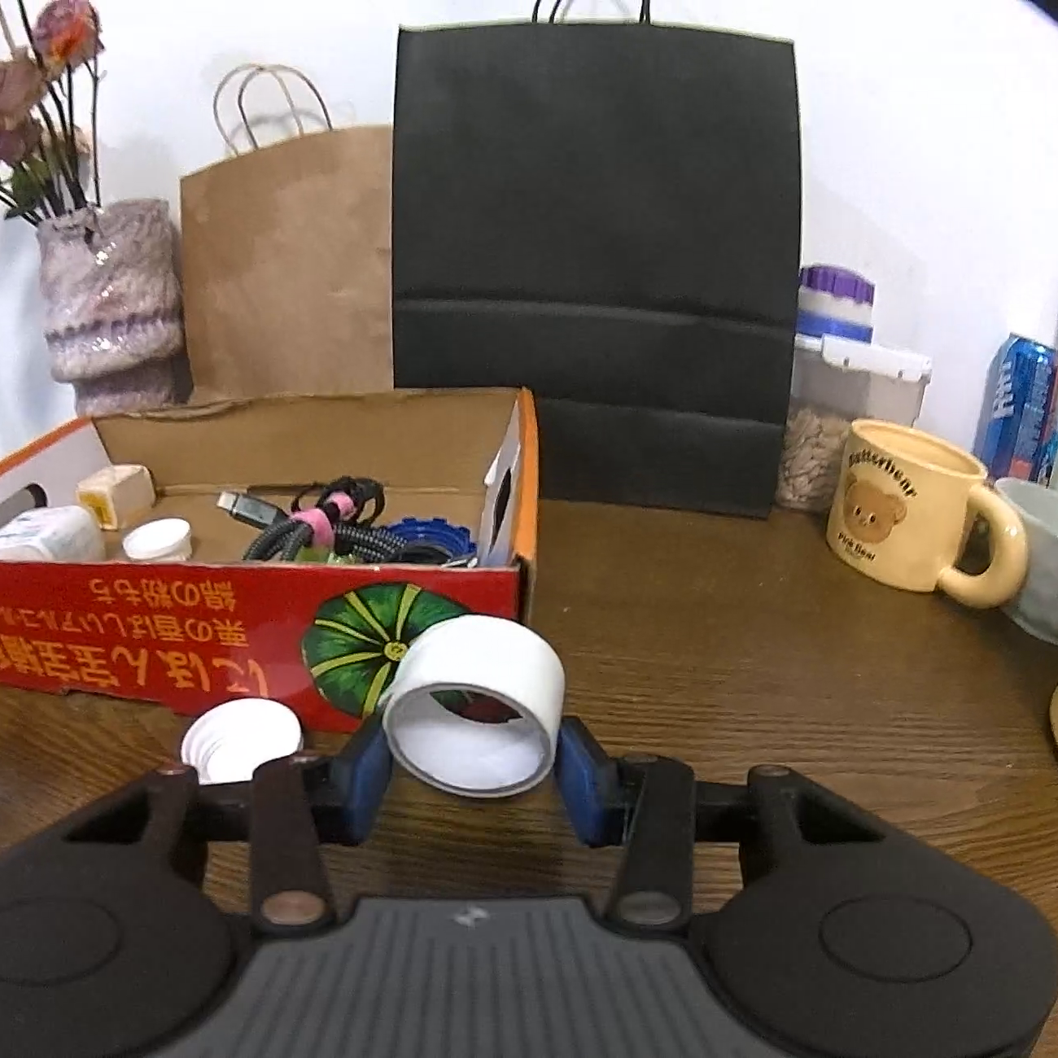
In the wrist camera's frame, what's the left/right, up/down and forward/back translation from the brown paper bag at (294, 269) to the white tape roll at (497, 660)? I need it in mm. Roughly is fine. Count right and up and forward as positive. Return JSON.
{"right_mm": 140, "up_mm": -253, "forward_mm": -261}
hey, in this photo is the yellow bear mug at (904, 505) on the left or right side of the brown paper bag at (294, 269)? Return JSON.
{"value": "right"}
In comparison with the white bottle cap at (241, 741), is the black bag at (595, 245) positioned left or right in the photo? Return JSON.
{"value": "right"}
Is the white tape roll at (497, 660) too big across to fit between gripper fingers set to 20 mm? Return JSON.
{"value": true}
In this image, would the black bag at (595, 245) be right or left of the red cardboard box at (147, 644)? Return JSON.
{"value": "right"}
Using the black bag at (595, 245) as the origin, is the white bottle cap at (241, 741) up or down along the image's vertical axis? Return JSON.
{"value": "down"}
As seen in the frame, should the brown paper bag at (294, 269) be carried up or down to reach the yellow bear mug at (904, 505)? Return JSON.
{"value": "down"}
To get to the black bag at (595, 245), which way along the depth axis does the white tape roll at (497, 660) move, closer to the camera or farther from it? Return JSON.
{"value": "farther"}
